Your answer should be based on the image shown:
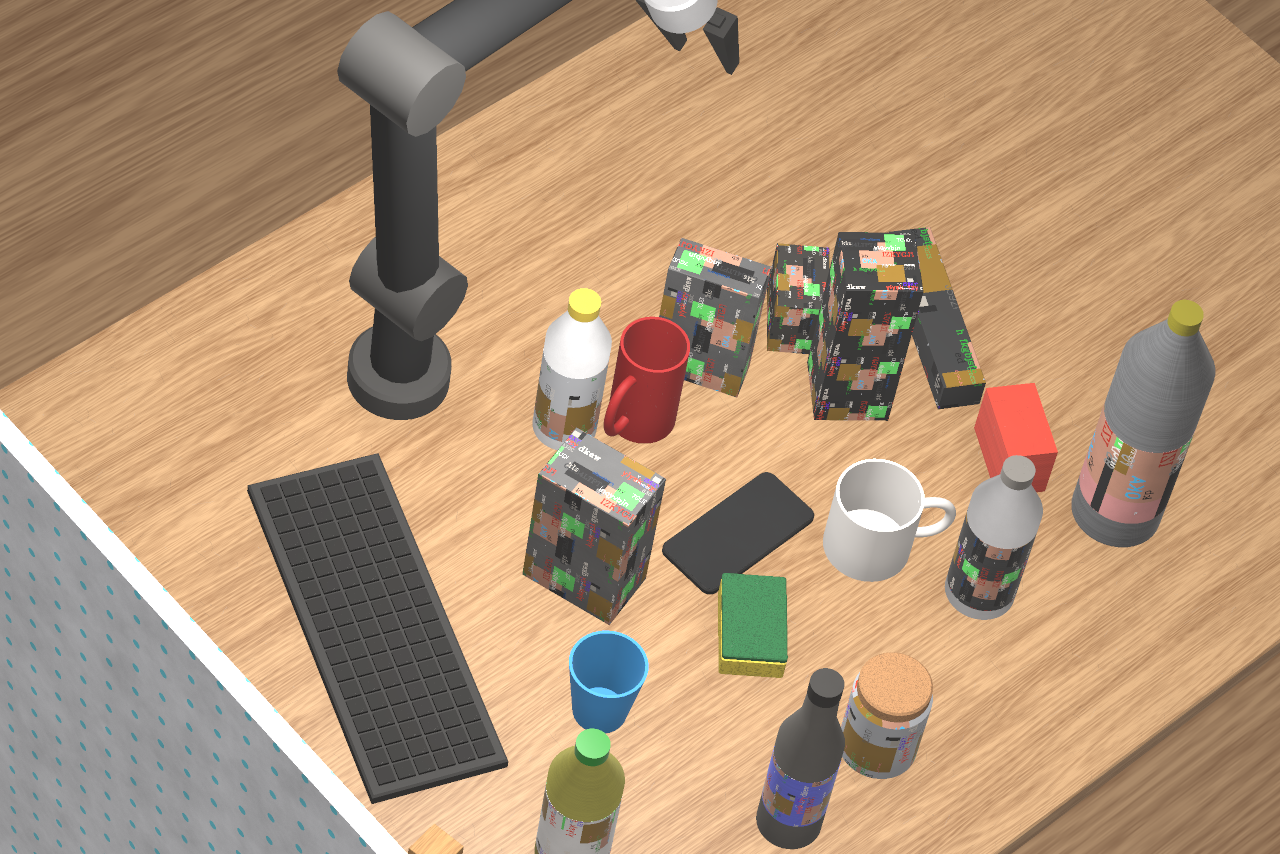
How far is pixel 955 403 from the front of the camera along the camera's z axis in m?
3.910

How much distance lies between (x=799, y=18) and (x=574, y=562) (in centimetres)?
79.5

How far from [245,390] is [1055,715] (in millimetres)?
830

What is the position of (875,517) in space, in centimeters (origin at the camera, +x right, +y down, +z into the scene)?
(22.5, 8.7, 382.2)

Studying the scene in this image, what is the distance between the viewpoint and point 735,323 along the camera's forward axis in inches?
149.86

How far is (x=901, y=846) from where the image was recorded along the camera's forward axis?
142.22 inches

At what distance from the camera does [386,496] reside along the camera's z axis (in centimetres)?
375.6

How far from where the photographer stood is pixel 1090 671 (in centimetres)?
374.9

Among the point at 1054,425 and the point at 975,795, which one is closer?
the point at 975,795

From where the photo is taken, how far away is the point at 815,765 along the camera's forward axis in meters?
3.485

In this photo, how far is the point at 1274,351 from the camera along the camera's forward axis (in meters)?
4.005

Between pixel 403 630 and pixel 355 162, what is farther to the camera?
pixel 355 162

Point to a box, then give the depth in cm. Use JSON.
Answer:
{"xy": [795, 296], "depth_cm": 388.2}

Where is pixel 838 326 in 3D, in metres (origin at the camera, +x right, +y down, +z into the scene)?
(0.187, -0.095, 3.768)

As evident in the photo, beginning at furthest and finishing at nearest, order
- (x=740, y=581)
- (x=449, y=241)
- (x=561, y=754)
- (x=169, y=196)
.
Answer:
1. (x=169, y=196)
2. (x=449, y=241)
3. (x=740, y=581)
4. (x=561, y=754)

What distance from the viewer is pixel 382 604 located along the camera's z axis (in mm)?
3684

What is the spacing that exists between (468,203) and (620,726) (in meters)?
0.626

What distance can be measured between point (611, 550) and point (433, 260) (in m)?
0.315
